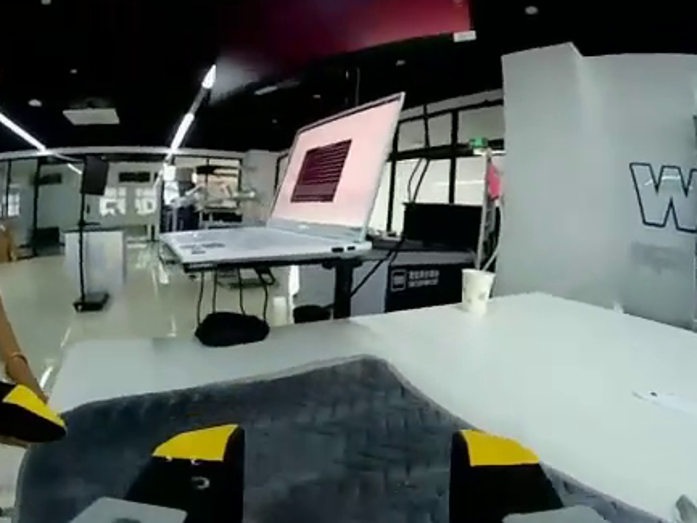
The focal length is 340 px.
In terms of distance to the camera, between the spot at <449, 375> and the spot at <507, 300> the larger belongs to the spot at <507, 300>.
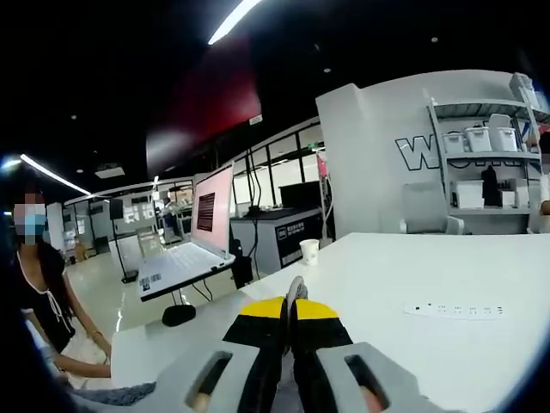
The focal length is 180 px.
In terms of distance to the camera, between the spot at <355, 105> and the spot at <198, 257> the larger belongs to the spot at <355, 105>.
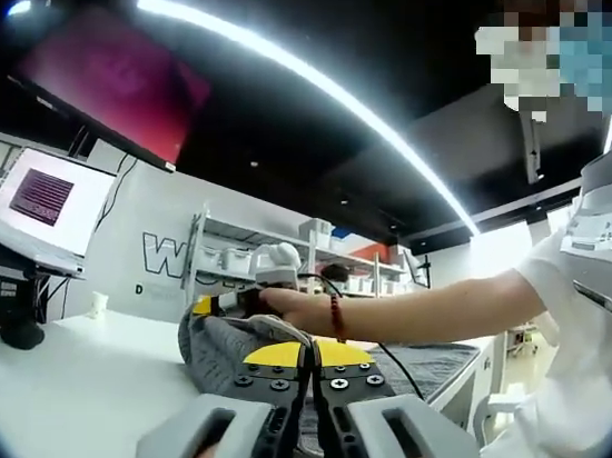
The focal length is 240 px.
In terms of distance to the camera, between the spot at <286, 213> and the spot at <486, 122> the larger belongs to the spot at <286, 213>.
